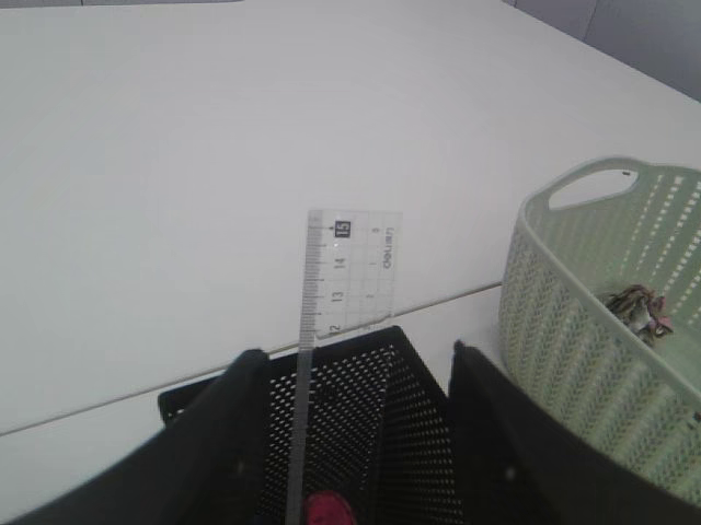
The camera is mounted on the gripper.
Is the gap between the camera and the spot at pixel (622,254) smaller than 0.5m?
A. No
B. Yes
B
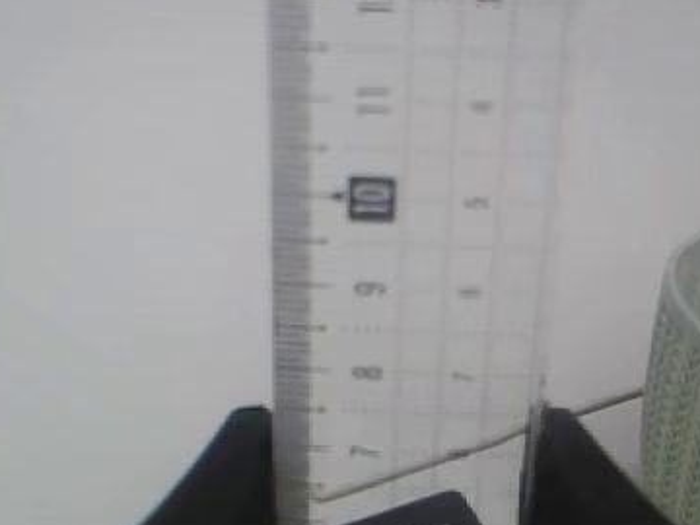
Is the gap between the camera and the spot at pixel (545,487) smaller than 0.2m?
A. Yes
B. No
A
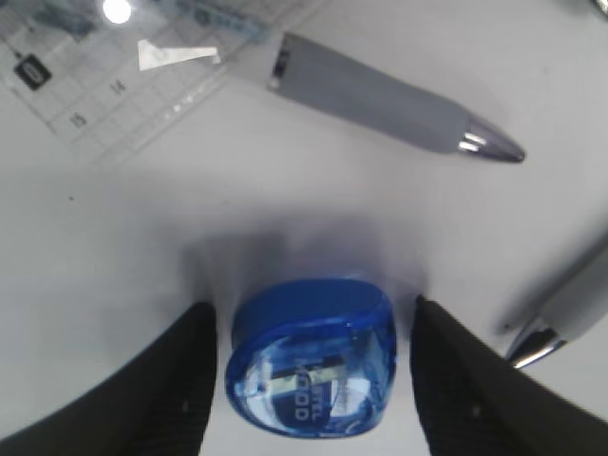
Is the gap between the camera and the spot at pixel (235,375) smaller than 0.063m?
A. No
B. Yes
A
